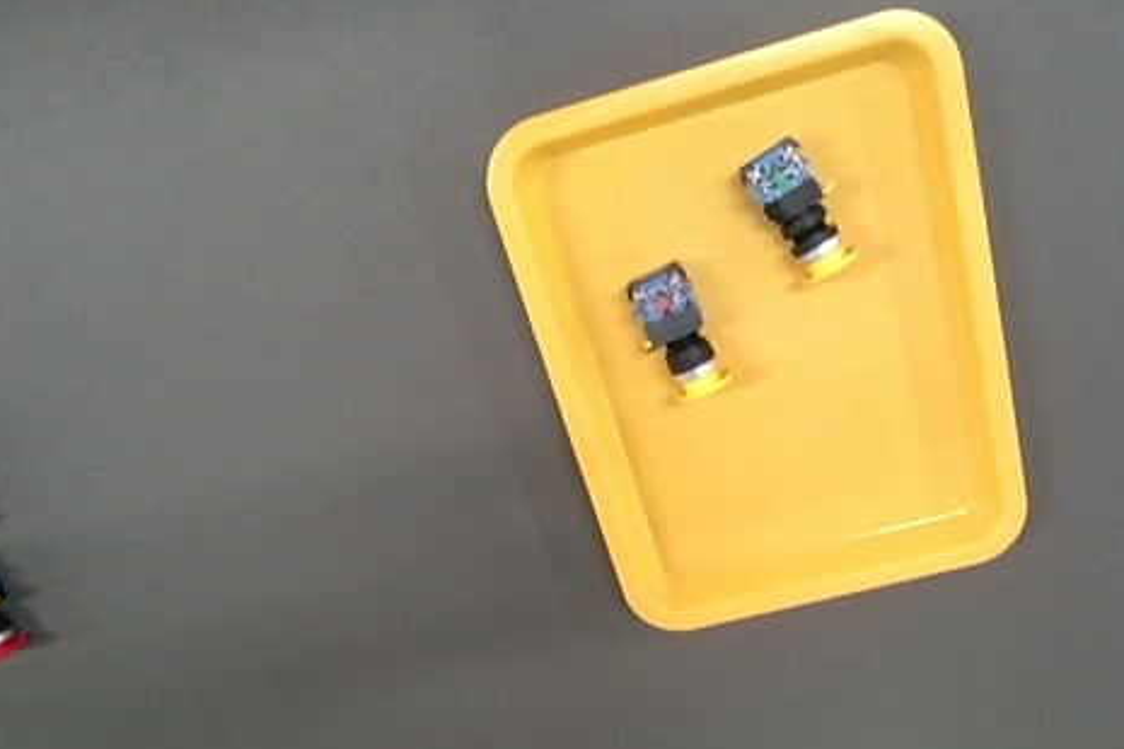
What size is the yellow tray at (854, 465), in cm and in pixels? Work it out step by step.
Physical size ≈ 32.9 cm
Edge pixels: (706, 67), (861, 588)
Size in pixels = √((861 - 706)² + (588 - 67)²) = 544 px
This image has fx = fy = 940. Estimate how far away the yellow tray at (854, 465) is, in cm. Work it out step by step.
Depth = focal length · physical size / size in pixels = 940 · 32.9 / 544 = 56.8 cm
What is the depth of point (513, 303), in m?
0.576
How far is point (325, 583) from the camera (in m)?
0.659
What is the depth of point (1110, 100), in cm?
51.9
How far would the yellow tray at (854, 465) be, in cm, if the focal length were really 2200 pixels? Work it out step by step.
Depth = focal length · physical size / size in pixels = 2200 · 32.9 / 544 = 133.1 cm
